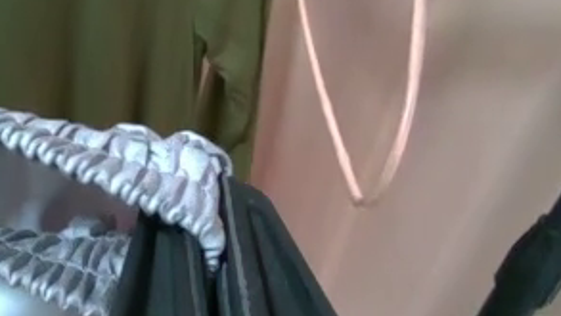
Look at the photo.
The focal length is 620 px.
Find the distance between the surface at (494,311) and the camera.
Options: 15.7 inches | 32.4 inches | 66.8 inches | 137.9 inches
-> 15.7 inches
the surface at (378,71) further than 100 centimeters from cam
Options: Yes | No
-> No
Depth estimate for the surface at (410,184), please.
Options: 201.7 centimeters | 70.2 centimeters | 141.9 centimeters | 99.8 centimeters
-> 70.2 centimeters
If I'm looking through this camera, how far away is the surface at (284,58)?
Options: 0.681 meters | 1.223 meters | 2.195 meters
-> 0.681 meters
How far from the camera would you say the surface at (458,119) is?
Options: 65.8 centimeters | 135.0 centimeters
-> 65.8 centimeters
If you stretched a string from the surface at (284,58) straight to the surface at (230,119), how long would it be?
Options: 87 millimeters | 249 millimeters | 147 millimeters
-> 87 millimeters
